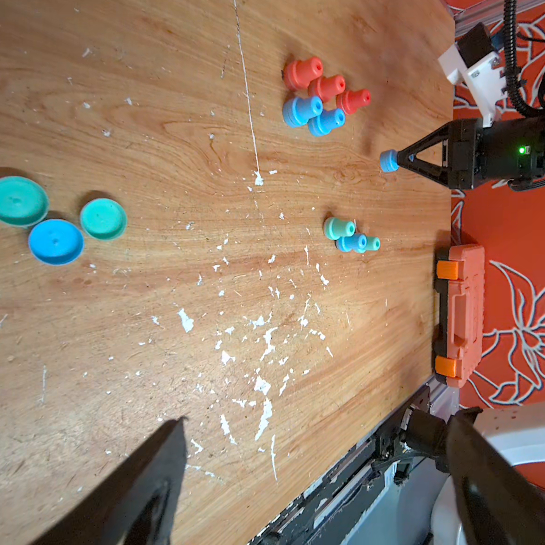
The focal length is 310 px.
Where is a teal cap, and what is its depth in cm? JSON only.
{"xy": [16, 199], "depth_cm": 17.9}
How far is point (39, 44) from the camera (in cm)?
18.5
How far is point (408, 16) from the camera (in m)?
0.520
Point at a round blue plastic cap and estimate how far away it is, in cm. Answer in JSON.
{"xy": [56, 238], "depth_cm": 19.3}
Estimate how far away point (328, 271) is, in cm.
39.5
